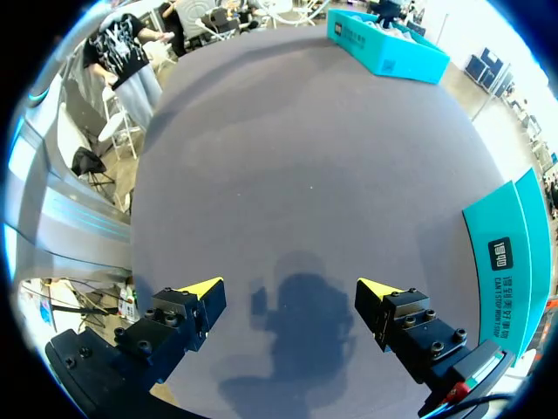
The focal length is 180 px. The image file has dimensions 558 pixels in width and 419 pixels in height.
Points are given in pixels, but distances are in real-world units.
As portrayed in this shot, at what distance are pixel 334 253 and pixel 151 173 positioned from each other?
39.0cm

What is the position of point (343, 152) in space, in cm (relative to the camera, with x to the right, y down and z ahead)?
(8.7, -10.4, 28.5)

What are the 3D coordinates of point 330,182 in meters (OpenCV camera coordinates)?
(0.058, -0.049, 0.270)

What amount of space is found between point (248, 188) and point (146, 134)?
14.76 inches

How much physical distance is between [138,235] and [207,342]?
9.31 inches

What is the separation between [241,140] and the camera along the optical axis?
0.997ft

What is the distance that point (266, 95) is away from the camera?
1.116ft

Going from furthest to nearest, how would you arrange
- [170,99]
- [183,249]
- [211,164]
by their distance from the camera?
[170,99] > [211,164] > [183,249]

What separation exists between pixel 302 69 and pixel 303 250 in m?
0.449

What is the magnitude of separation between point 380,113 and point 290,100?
19.1 cm

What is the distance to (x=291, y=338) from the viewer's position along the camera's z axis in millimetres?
208

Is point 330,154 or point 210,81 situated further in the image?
point 210,81

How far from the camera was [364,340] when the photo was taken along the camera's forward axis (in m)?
0.199

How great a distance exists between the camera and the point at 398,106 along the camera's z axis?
31.9 centimetres

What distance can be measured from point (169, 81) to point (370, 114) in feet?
2.274

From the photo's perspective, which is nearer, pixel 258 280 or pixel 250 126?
pixel 258 280

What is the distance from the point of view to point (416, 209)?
0.819ft

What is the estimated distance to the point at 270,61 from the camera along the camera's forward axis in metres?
0.396

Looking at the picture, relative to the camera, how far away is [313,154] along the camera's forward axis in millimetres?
286

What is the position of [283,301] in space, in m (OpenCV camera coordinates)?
(-0.010, 0.115, 0.224)

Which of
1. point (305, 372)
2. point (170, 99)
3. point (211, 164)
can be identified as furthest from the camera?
point (170, 99)

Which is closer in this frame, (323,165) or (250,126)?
(323,165)

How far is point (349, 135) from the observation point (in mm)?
295
